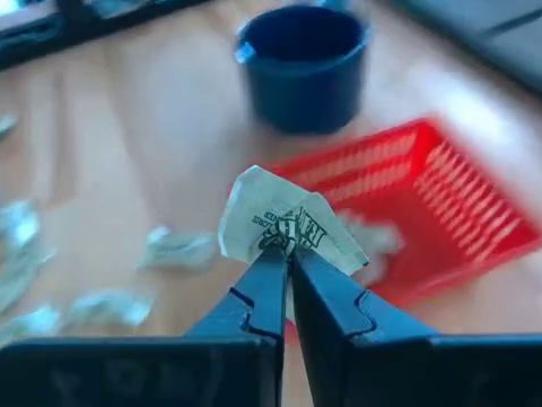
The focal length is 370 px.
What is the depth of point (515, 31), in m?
0.379
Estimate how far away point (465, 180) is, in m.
0.237
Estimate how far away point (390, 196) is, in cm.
28.3
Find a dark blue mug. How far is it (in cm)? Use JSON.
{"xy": [302, 43], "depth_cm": 34.1}
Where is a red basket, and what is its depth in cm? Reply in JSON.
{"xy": [400, 176], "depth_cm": 28.4}
